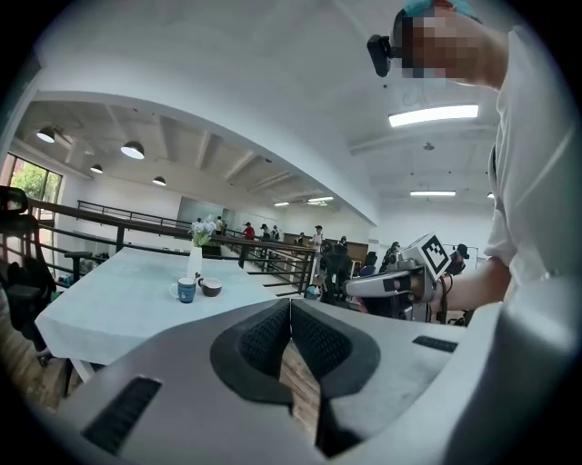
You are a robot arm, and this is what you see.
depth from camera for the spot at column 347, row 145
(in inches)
approximately 113.6 inches

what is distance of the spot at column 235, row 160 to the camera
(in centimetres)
approximately 469.6 centimetres

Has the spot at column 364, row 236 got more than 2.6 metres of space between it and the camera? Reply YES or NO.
YES

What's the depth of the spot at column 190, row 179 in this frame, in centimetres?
approximately 522.1 centimetres

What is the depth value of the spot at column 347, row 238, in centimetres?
approximately 527.4 centimetres

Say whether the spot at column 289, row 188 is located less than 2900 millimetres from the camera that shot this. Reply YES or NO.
NO

